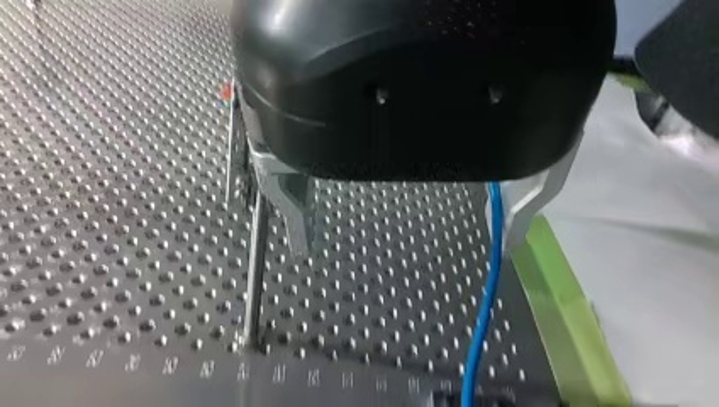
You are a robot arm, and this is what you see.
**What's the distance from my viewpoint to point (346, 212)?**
42.3cm.

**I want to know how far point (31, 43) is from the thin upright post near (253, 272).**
45.8cm.

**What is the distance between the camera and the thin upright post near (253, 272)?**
27.3cm.

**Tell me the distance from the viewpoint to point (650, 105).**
84.4cm.

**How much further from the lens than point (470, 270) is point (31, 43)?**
15.3cm.

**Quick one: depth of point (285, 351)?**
30.7cm.

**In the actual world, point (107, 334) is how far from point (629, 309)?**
36.5cm.

